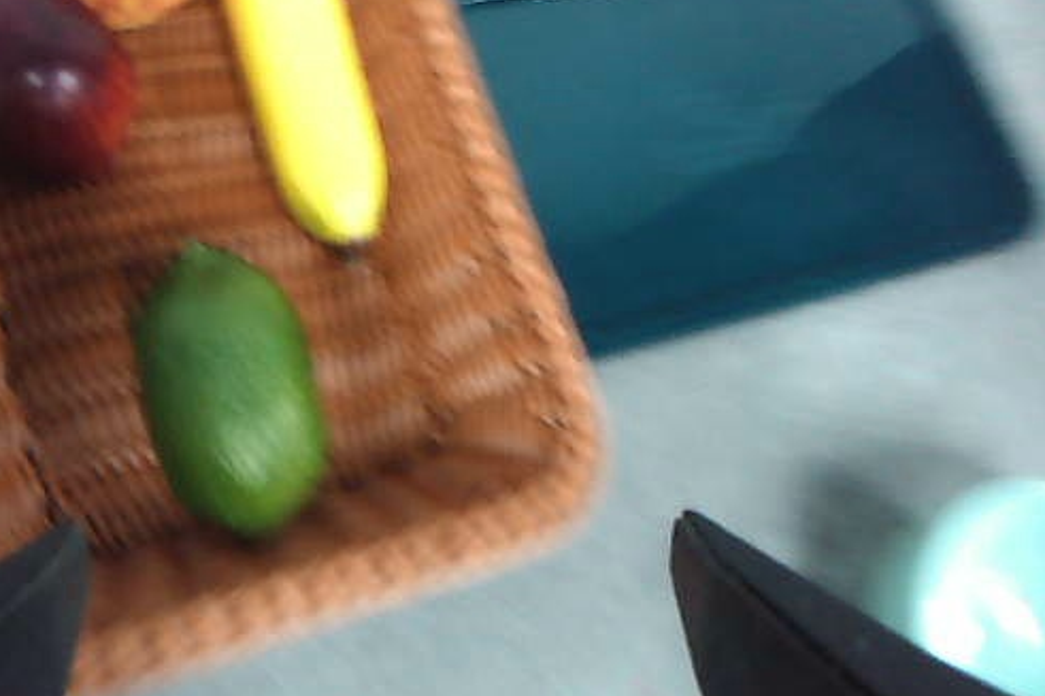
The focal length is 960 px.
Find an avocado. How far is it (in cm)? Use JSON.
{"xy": [228, 390], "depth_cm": 26.4}
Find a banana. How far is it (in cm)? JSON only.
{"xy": [282, 13], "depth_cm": 31.5}
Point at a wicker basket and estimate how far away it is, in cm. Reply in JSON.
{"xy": [569, 439], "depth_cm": 28.4}
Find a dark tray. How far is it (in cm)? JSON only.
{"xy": [733, 120], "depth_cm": 40.8}
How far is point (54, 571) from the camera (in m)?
0.111
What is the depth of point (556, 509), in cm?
27.6
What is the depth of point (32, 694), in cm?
10.6
